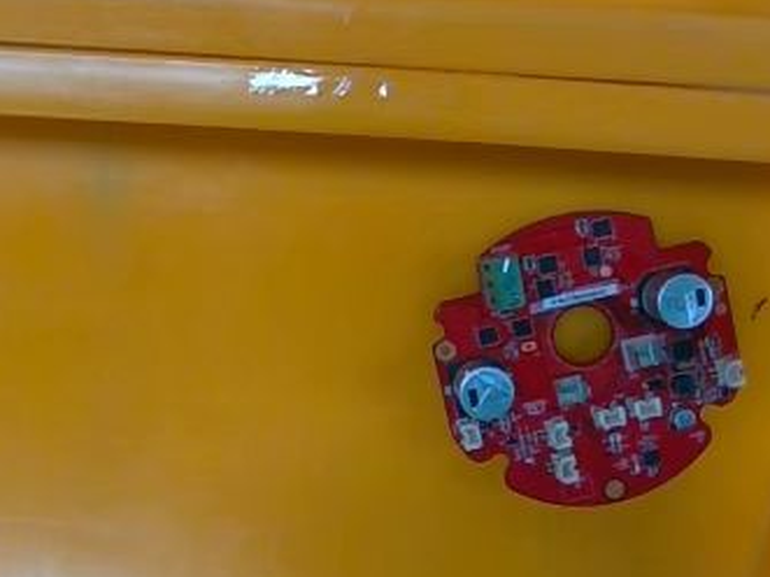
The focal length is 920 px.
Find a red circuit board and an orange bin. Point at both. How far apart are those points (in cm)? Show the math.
Red circuit board: pixel (633, 419), depth ≈ 28.2 cm
Orange bin: pixel (136, 115), depth ≈ 20.8 cm
Gap across the image ≈ 15.9 cm
Depth gap = 28.2 - 20.8 = 7.4 cm
Total distance = √(gap across the image² + depth gap²) = √(15.9² + 7.4²) = 17.5 cm
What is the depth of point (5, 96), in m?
0.206
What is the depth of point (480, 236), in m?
0.278
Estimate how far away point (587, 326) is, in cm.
28.1
